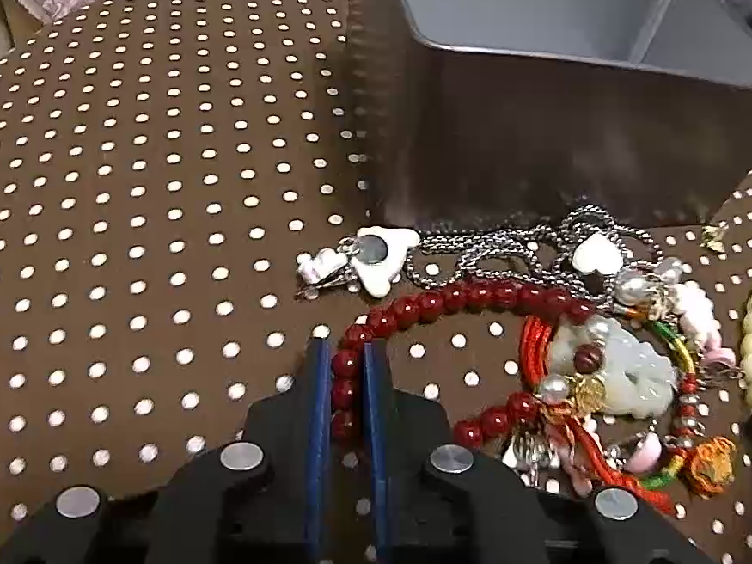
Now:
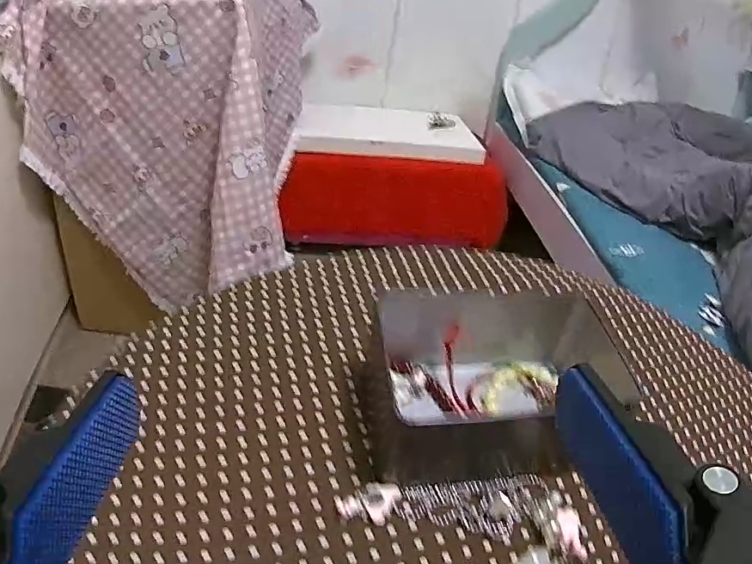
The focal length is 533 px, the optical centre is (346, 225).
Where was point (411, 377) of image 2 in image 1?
hidden
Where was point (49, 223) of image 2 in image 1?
[0, 26]
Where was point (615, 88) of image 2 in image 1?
out of view
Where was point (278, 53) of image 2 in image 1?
out of view
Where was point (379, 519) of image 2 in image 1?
[379, 287]
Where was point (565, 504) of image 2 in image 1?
[682, 274]
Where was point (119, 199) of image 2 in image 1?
out of view
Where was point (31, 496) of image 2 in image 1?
on the gripper
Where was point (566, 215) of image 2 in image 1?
out of view
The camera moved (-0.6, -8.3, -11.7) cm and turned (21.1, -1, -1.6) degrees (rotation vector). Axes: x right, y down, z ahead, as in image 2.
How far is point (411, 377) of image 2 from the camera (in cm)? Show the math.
Match in image 1: hidden, so can't triangulate
Depth ≈ 32.7 cm
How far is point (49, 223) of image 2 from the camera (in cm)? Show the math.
Match in image 1: (0, 26)
Lens distortion: too large to triangulate
Depth ≈ 108.5 cm
